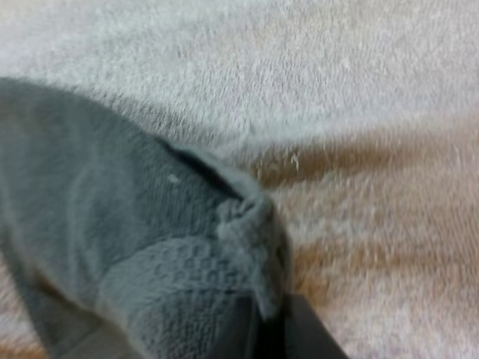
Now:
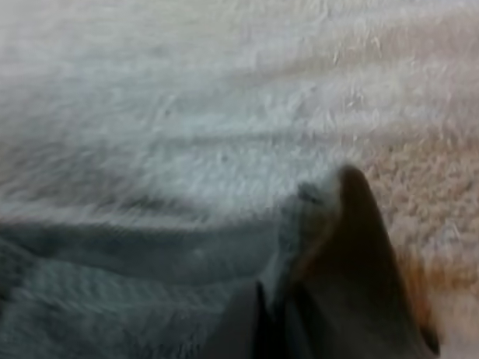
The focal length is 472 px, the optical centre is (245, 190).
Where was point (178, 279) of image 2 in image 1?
out of view
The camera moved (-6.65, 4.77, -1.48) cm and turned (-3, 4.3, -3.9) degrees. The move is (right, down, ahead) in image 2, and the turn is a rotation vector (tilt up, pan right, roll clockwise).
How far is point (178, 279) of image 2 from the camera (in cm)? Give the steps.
Match in image 1: out of view, so can't triangulate
Depth ≈ 30.1 cm
